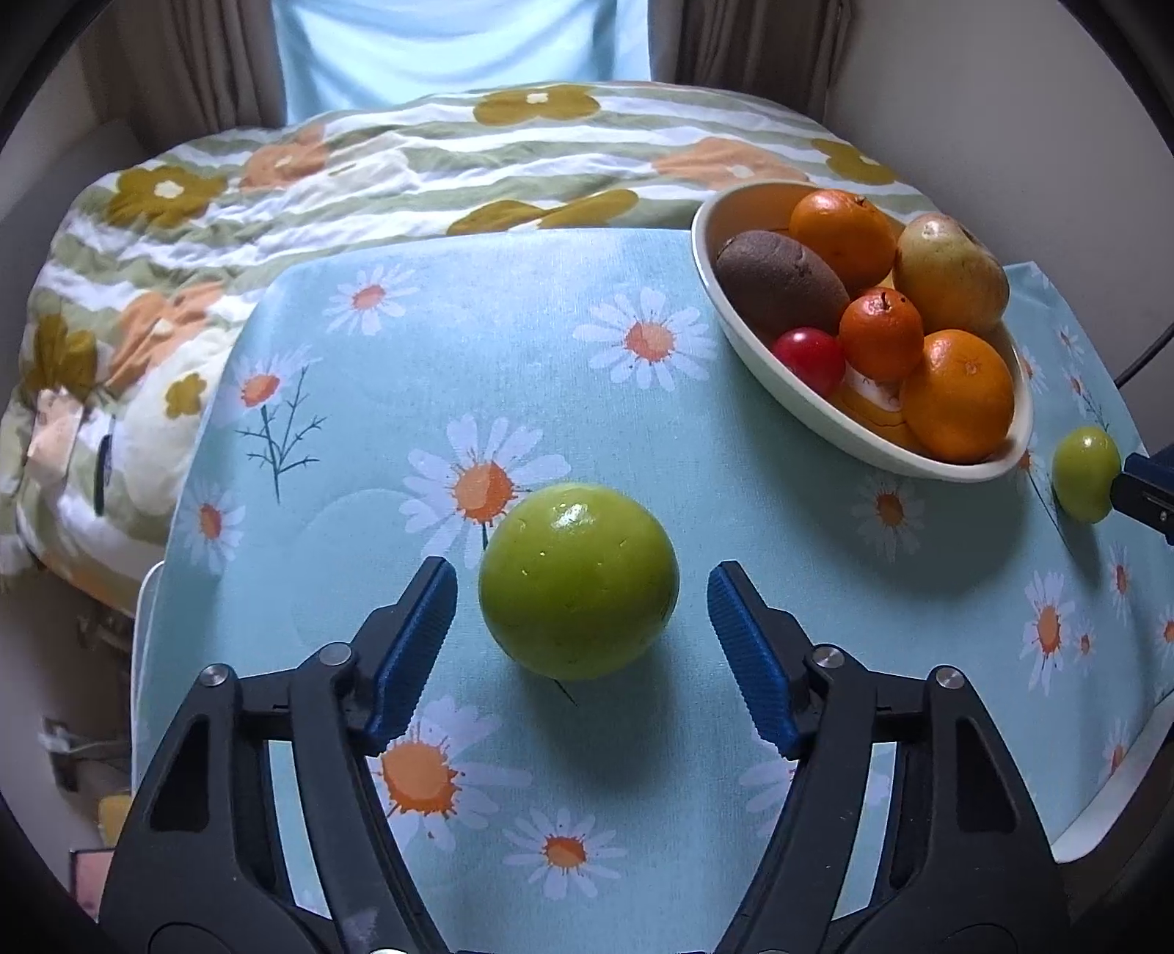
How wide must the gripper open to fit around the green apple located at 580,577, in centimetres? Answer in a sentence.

Side to side, the width of the green apple located at 580,577 is about 4.7 centimetres.

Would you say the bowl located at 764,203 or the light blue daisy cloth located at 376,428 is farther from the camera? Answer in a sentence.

Out of the bowl located at 764,203 and the light blue daisy cloth located at 376,428, the one further from the camera is the bowl.

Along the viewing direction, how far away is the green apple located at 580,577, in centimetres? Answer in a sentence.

Measured from the camera, the green apple located at 580,577 is 9.3 centimetres away.

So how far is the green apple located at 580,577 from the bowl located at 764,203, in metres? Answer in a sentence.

The estimated distance from the bowl located at 764,203 to the green apple located at 580,577 is 0.228 metres.

